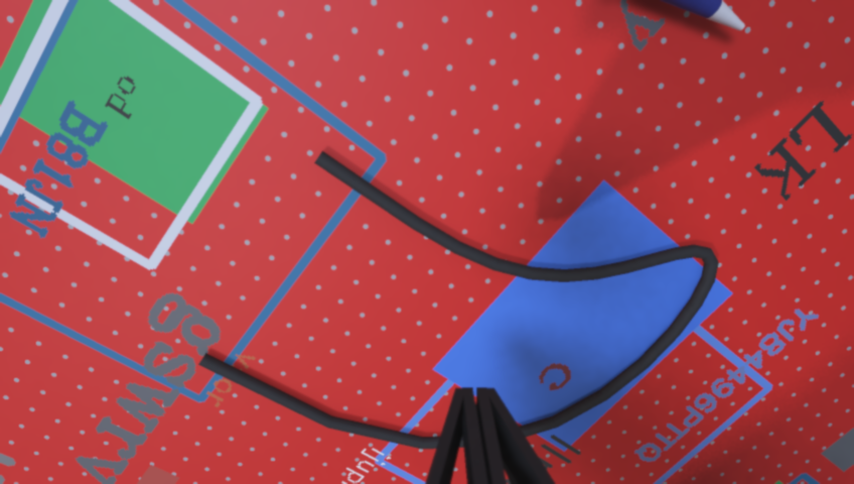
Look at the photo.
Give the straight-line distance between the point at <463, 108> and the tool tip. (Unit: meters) 0.089 meters
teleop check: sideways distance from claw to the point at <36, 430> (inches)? Left: 6.2 inches
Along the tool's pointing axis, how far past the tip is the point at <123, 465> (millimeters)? 59 millimeters
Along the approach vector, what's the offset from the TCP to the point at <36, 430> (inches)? 2.2 inches
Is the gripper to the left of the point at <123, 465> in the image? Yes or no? No
